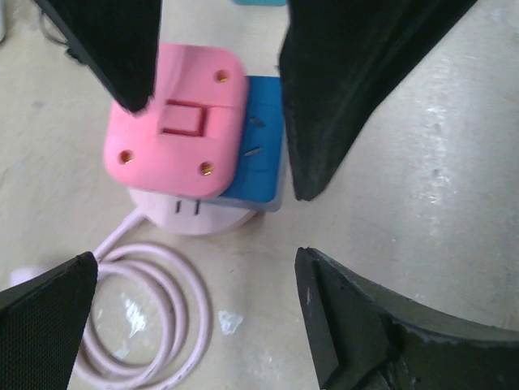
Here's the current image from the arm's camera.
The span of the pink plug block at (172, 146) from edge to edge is 2 inches.
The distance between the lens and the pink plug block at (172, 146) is 6 inches.
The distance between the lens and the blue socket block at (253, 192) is 6 inches.
